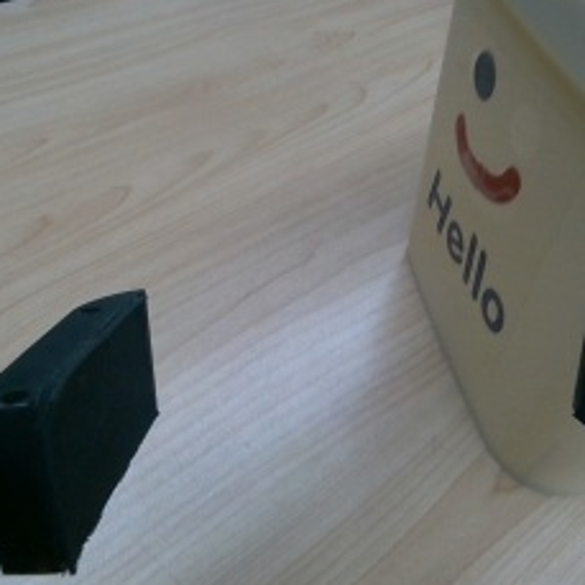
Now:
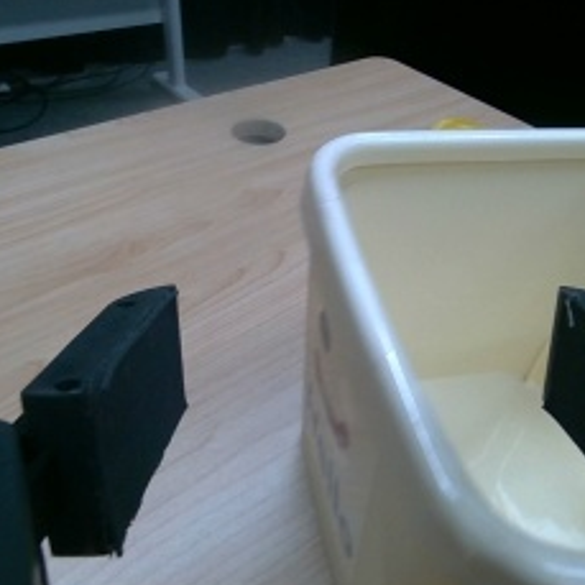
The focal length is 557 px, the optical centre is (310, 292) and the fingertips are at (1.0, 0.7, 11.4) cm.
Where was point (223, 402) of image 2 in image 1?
[323, 222]
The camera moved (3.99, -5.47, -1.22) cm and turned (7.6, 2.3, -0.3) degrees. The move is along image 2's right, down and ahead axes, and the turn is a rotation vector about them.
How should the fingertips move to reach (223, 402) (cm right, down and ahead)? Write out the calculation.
Same point in image 1: (323, 222)
Lens distortion: small
Corrected for the turn = (323, 222) rotated by (-7.6, -2.3, 0.3) degrees = (301, 296)
Parallax in y = 296 - 402 = -106 px
Pixels from centre = 296 - 292 = 4 px
Depth = (focal length * move down - pixels from centre * move ahead) / parallax = (557 * (-5.47) - 4 * (-1.22)) / (-106) = (-3046.79 - (-4.88)) / (-106) = -3041.91 / (-106) = 28.7 cm
Right of the camera = (x - centre x) * depth / focal length = (223 - 310) * 28.7 / 557 = -4.5 cm
Down from the camera = (y - centre y) * depth / focal length = (402 - 292) * 28.7 / 557 = 5.7 cm
From the fingertips = (right, down, depth) - fingertips = (-4.5, 5.7, 28.7) - (1.0, 0.7, 11.4) = (-5.5, 5.0, 17.3) cm
Would the fingertips close on that exact spot? no
